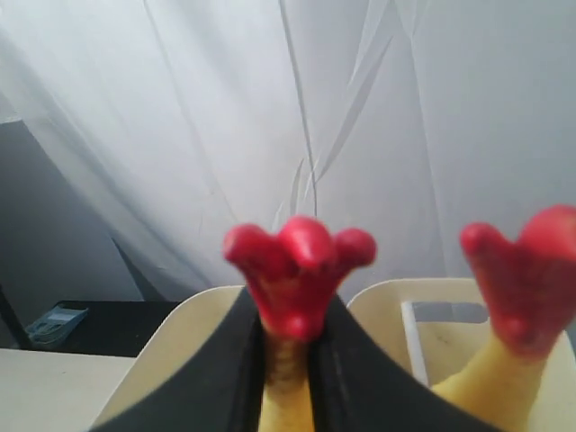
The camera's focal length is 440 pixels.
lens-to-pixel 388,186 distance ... 21.5 inches
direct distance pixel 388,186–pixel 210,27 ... 11.0 inches
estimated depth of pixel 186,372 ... 3.0 inches
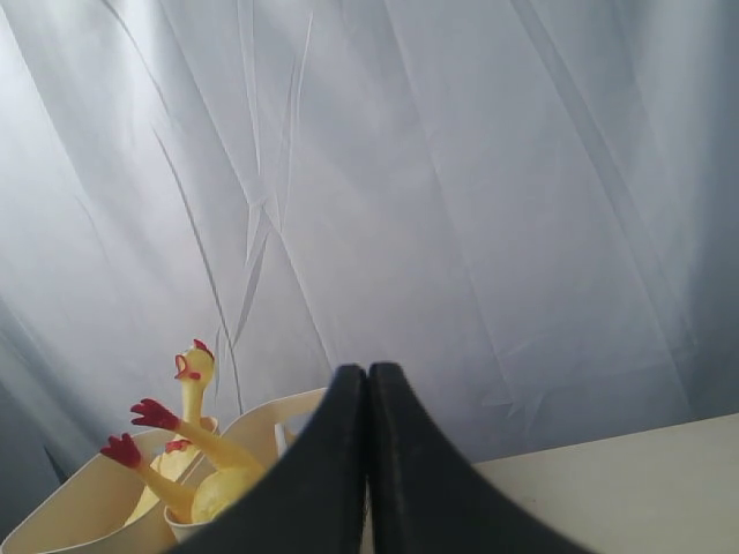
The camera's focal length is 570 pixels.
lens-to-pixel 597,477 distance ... 25.0 inches
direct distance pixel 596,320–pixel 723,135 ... 11.0 inches
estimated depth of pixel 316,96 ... 30.4 inches
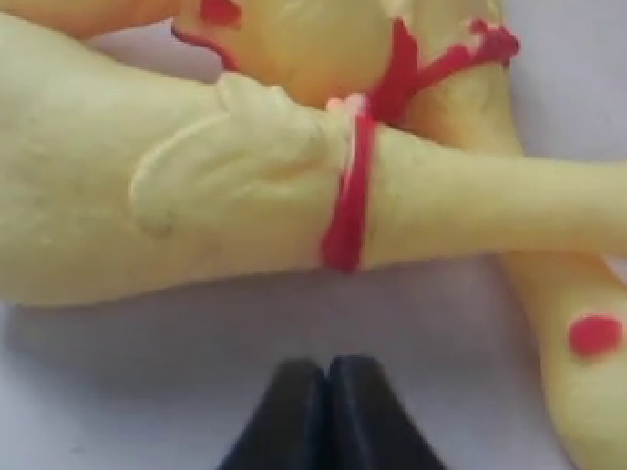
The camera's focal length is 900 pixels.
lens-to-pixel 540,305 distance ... 11.3 inches
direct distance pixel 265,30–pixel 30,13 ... 2.6 inches
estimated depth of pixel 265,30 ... 10.1 inches
